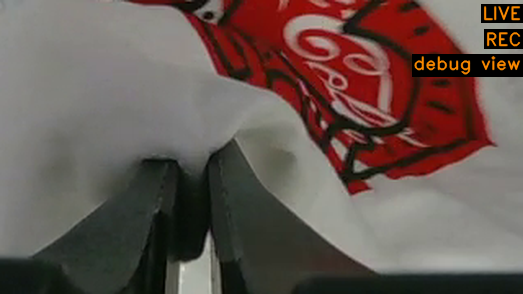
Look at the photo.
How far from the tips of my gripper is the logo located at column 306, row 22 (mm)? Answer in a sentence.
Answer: The separation between the fingertips and the logo located at column 306, row 22 measures 299 mm.
